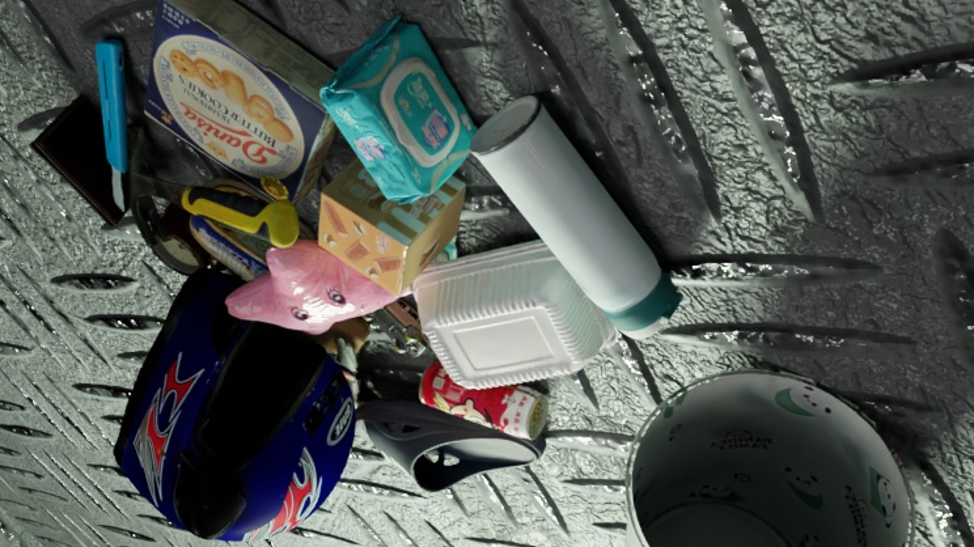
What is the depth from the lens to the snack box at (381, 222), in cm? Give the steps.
Opposite edges: (317, 228), (459, 228)
Real size across the line of sight ≈ 12.6 cm
Size in the image = 459 − 317 = 142 px
Focal length ≈ 1200 px
Depth = focal length × real size ÷ size in the image = 1200 × 12.6 ÷ 142 = 106.5 cm
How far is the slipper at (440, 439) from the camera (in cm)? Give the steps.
Opposite edges: (358, 408), (537, 459)
Real size across the line of sight ≈ 21.4 cm
Size in the image = √((537 − 358)² + (459 − 408)²) = 186 px
Depth = focal length × real size ÷ size in the image = 1200 × 21.4 ÷ 186 = 138.1 cm
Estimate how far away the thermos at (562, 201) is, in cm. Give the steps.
Opposite edges: (494, 113), (665, 324)
Real size across the line of sight ≈ 22.1 cm
Size in the image = √((665 − 494)² + (324 − 113)²) = 272 px
Depth = focal length × real size ÷ size in the image = 1200 × 22.1 ÷ 272 = 97.5 cm
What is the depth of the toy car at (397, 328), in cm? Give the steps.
Opposite edges: (392, 302), (414, 356)
Real size across the line of sight ≈ 6.2 cm
Size in the image = √((414 − 392)² + (356 − 302)²) = 58 px
Depth = focal length × real size ÷ size in the image = 1200 × 6.2 ÷ 58 = 128.3 cm
